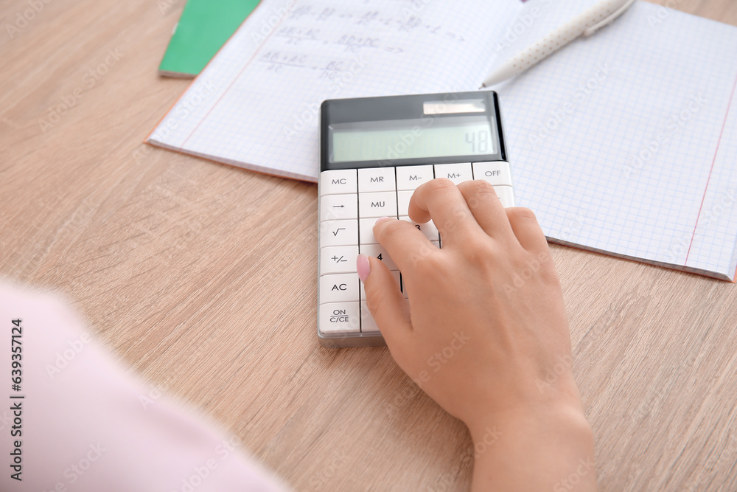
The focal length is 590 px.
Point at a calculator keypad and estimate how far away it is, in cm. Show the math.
Position in the image: (360, 220)
Opposite edges: (318, 327), (497, 161)
Size in the image = √((497 − 318)² + (327 − 161)²) = 244 px
True size ≈ 12.8 cm
Depth = focal length × true size / size in the image = 590 × 12.8 / 244 = 31.0 cm
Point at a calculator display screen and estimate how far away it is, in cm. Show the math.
Position in the image: (413, 139)
Opposite edges: (332, 143), (494, 134)
Size in the image = √((494 − 332)² + (143 − 134)²) = 162 px
True size ≈ 9.1 cm
Depth = focal length × true size / size in the image = 590 × 9.1 / 162 = 33.1 cm
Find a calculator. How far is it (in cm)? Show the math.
Position in the image: (388, 181)
Opposite edges: (318, 336), (452, 93)
Size in the image = √((452 − 318)² + (336 − 93)²) = 277 px
True size ≈ 15.2 cm
Depth = focal length × true size / size in the image = 590 × 15.2 / 277 = 32.4 cm
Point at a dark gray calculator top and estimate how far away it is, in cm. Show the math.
Position in the image: (411, 130)
Opposite edges: (321, 135), (500, 126)
Size in the image = √((500 − 321)² + (135 − 126)²) = 179 px
True size ≈ 10.1 cm
Depth = focal length × true size / size in the image = 590 × 10.1 / 179 = 33.3 cm
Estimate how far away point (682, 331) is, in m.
0.287
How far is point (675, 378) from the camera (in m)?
0.275
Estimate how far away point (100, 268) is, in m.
0.315
